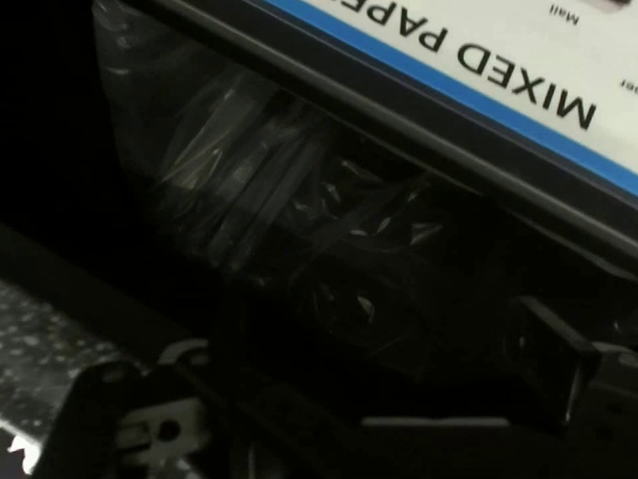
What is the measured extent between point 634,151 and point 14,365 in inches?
10.57

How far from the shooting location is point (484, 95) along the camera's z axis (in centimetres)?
23.5

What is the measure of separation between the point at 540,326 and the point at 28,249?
160mm

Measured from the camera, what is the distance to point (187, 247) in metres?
0.568

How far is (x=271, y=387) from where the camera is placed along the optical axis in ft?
0.311

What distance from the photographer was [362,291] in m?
0.590

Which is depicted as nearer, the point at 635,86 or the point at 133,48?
the point at 635,86

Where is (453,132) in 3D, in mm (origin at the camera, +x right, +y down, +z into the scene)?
(60, -48, 223)

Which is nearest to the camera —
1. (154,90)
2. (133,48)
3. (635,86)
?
(635,86)

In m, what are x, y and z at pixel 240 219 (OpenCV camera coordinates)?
(-0.096, -0.025, 0.589)

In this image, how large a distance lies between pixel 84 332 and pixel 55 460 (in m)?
0.072

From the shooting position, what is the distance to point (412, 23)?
0.796 ft

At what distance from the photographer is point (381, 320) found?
0.582m

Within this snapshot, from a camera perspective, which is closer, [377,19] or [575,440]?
[575,440]

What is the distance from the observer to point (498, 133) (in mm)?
228

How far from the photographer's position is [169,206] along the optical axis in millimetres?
520

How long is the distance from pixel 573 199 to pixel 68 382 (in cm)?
21.1

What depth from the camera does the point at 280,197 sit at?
1.995ft

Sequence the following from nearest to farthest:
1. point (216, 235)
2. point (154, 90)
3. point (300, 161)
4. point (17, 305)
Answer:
point (17, 305) < point (154, 90) < point (216, 235) < point (300, 161)

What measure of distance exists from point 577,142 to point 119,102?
0.973ft

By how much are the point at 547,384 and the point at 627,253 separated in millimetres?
115

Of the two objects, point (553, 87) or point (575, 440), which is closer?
point (575, 440)

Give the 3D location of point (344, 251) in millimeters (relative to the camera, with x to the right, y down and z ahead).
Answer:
(31, 14, 602)
